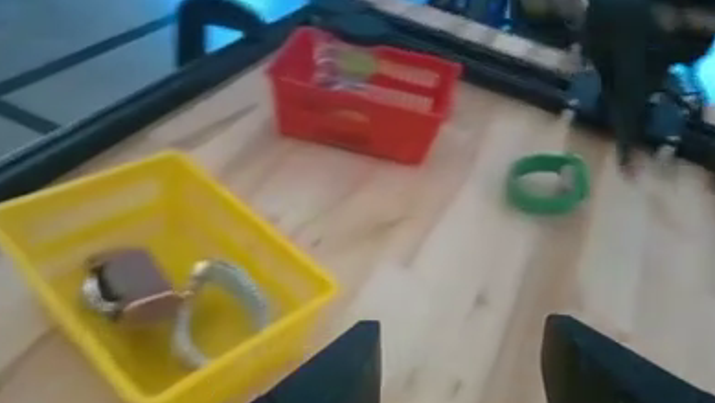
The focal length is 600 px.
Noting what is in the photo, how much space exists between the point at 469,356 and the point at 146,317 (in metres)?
0.18

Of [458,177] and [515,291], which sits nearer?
[515,291]

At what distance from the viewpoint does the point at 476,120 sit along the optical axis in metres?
0.60

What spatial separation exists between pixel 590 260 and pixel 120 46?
242.4 centimetres

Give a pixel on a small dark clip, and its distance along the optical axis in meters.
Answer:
(124, 286), 0.296 meters

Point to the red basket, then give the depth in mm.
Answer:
(361, 91), 502 mm

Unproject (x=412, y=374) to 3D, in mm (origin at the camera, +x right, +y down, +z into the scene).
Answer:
(32, 100, 339)

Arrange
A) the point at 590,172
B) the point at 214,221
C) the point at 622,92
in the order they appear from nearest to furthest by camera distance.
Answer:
the point at 622,92 → the point at 214,221 → the point at 590,172

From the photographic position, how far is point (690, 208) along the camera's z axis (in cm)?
52.5

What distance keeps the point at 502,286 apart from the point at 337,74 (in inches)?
8.67

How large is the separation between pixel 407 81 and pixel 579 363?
51.0 cm

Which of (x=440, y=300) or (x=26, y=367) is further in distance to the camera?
(x=440, y=300)

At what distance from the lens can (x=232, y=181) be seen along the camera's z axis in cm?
46.2

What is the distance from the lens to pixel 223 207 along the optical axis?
35.9cm

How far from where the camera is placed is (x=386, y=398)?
32.4 cm

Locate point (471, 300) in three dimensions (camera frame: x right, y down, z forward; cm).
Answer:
(7.7, 6.7, 39.3)

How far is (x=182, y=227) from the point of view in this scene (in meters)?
0.39

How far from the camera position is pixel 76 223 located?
352 millimetres

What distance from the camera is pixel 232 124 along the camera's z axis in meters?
0.53
